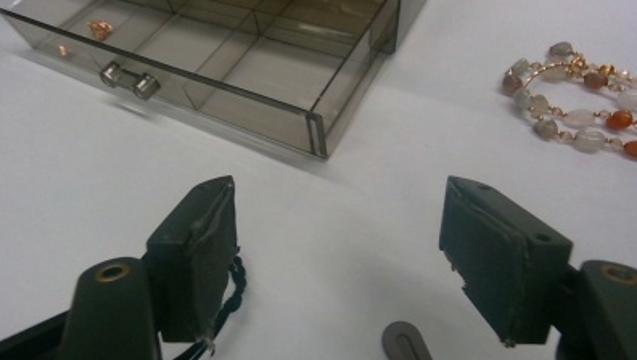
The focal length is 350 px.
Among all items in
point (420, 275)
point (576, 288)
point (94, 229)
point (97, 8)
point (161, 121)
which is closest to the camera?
point (576, 288)

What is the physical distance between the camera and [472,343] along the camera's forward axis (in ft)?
0.39

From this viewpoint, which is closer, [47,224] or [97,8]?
[47,224]

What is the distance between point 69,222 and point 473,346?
174 mm

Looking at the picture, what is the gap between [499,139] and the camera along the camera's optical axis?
0.16m

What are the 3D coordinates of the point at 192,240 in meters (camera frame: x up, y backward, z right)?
(-0.011, -0.062, -0.023)

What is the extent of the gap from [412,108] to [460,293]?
0.301 feet

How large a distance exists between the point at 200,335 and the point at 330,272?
0.08 metres

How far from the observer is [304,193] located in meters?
0.15

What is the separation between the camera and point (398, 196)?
15.1cm

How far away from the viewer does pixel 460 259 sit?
88mm

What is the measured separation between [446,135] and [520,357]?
9.5 centimetres

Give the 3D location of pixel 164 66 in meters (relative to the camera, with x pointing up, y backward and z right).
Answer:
(0.055, -0.167, -0.074)

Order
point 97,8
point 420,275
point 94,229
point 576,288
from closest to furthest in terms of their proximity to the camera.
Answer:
point 576,288 → point 420,275 → point 94,229 → point 97,8

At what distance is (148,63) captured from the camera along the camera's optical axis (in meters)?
0.17

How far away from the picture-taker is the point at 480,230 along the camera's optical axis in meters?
0.08

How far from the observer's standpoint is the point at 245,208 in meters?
0.15

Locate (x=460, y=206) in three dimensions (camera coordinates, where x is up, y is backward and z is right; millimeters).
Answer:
(-7, -87, 35)

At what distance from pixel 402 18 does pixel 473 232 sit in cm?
14.6

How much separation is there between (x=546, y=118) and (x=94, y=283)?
0.18 metres

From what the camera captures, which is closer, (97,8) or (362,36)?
(362,36)

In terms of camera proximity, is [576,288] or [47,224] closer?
[576,288]

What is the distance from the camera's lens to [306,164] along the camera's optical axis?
0.16m
